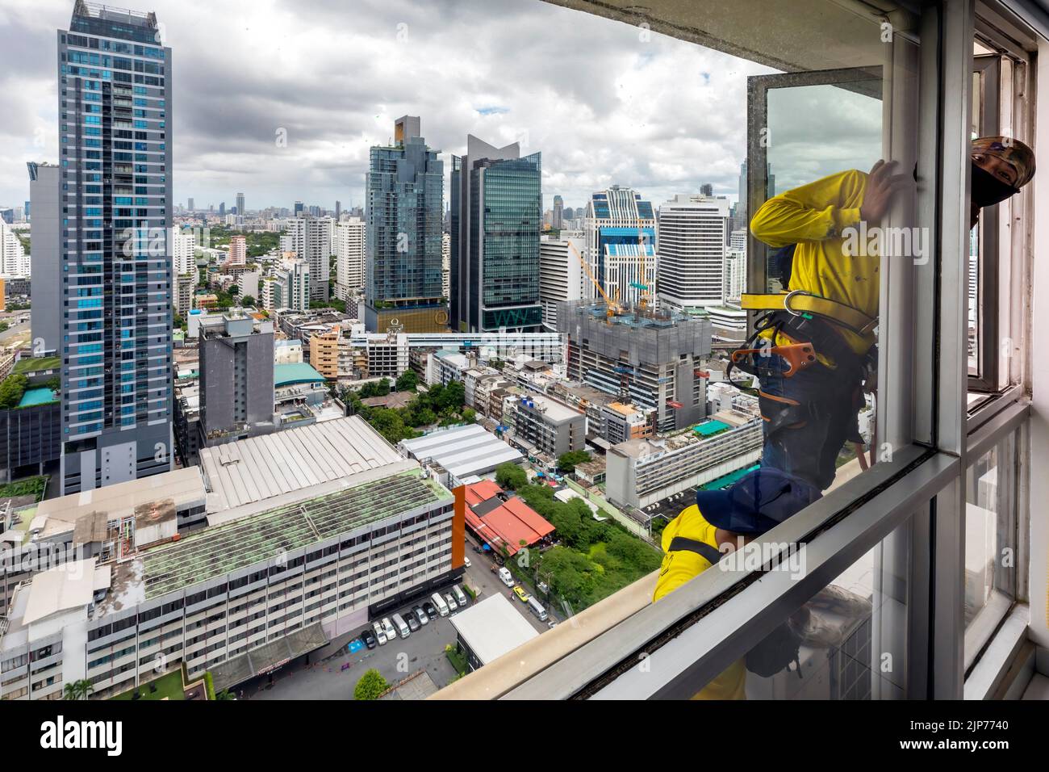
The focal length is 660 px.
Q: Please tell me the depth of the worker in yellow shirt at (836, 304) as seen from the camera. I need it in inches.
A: about 78.7 inches
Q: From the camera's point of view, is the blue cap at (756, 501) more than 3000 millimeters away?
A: no
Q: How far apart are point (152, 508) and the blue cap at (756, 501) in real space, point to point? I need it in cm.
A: about 138.2 centimeters
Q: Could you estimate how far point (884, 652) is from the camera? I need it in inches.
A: about 75.7 inches
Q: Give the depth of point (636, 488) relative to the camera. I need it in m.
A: about 1.932 meters
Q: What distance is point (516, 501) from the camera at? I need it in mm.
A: about 1784 millimeters
